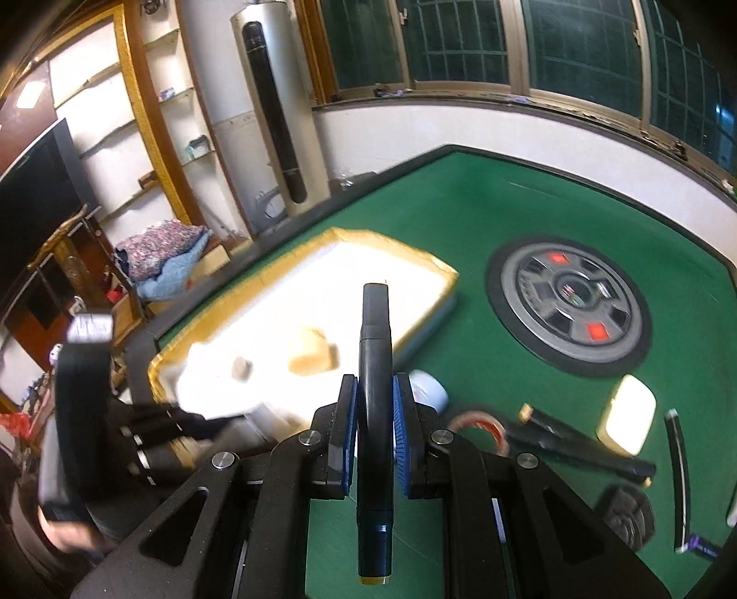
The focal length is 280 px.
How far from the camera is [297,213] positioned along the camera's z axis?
187.7 cm

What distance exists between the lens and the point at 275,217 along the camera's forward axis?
2094 millimetres

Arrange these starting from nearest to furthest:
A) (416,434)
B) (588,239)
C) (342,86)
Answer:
(416,434) < (588,239) < (342,86)

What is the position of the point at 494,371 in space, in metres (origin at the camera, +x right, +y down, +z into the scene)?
(0.108, 0.052, 0.226)

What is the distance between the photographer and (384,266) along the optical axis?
1.078 feet

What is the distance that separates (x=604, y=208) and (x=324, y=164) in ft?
5.874

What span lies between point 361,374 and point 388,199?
42.9 centimetres

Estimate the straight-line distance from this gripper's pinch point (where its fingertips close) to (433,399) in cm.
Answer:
7.8

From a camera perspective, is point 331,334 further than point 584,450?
Yes

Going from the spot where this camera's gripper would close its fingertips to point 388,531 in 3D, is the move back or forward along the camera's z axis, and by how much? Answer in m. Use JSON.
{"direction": "back", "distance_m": 0.042}

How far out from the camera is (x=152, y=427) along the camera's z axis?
0.140m

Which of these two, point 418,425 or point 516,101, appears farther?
point 516,101

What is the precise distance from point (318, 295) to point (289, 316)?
0.135ft

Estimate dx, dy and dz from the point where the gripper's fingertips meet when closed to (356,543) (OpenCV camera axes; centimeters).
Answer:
(-1.1, 12.5, 1.8)

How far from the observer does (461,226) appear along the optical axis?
0.386 m

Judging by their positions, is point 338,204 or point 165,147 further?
point 165,147

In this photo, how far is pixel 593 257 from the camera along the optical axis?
297mm

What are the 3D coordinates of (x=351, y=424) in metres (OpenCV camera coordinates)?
(-0.006, 0.037, 0.088)

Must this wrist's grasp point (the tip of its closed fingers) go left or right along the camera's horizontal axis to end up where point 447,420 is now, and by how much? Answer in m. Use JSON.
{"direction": "right", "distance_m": 0.059}

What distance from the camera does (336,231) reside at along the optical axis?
37.2cm

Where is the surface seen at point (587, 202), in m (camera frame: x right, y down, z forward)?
(0.426, -0.214, 0.403)

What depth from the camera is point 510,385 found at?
0.213m

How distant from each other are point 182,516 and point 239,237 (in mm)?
2127

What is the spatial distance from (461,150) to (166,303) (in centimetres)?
153.3

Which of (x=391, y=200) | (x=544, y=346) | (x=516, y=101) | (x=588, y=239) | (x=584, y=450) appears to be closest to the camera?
(x=584, y=450)

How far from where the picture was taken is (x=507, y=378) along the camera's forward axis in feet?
0.716

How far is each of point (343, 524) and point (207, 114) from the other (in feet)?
6.408
